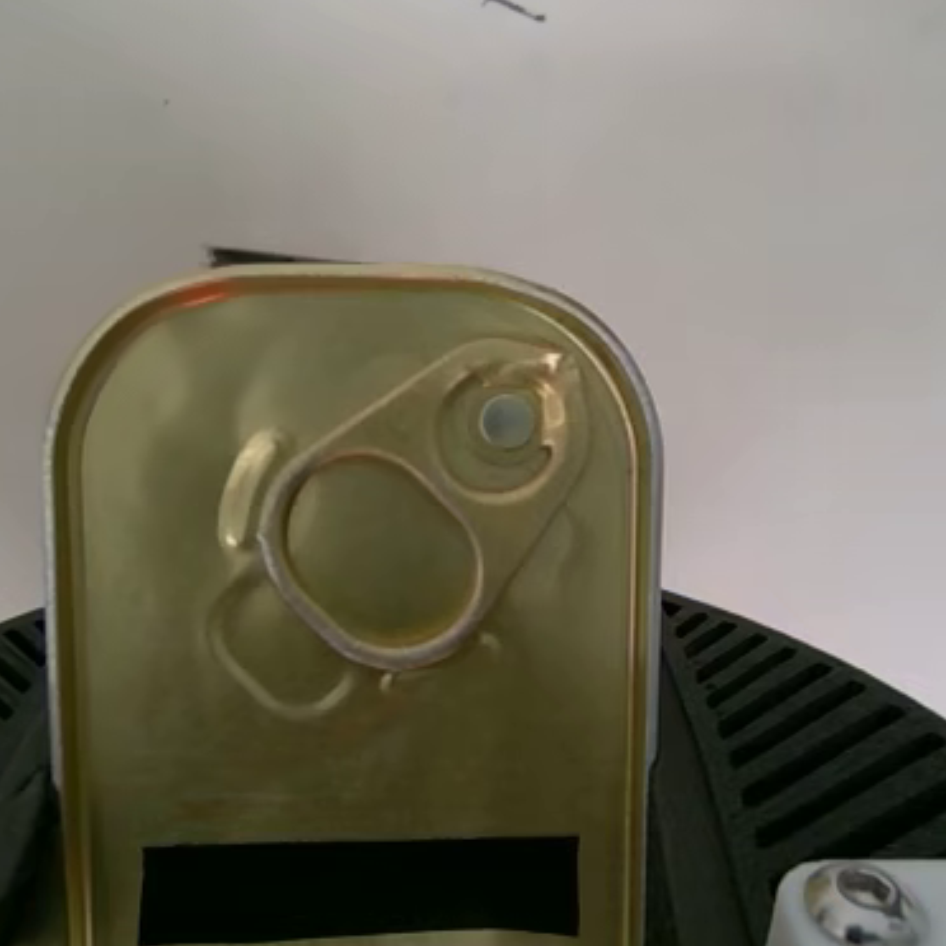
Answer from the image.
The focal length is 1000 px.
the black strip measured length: 4.1 centimetres
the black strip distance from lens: 9.3 centimetres
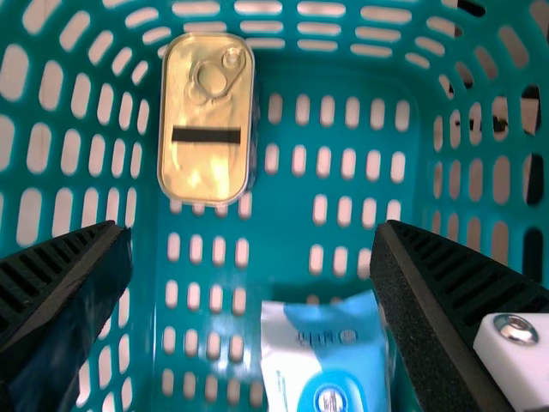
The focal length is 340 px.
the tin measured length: 10.4 centimetres
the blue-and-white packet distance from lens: 20.6 centimetres
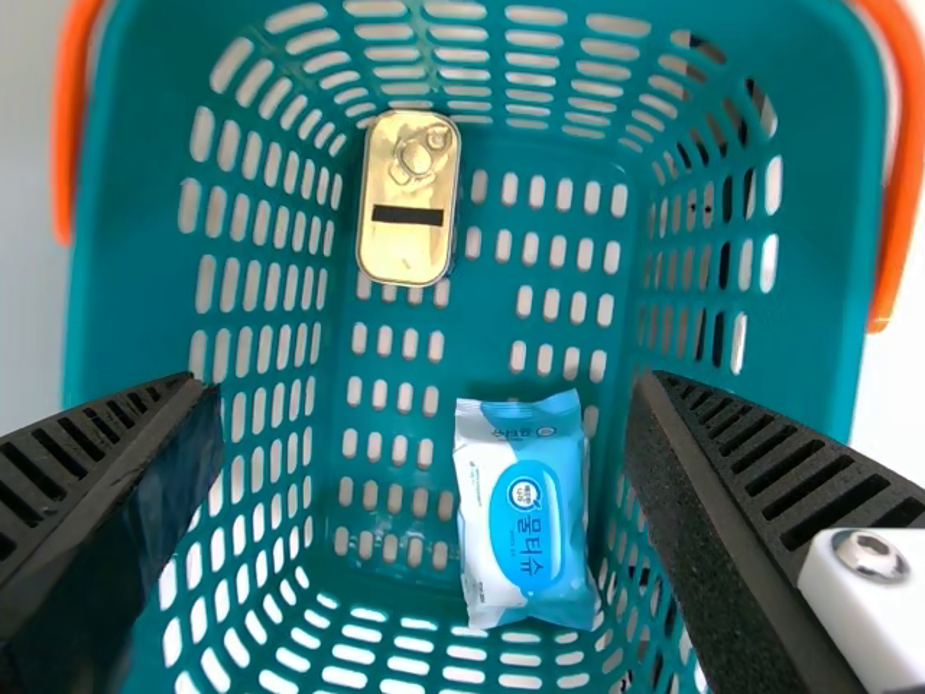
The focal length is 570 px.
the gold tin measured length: 10.2 centimetres
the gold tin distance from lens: 33.2 centimetres
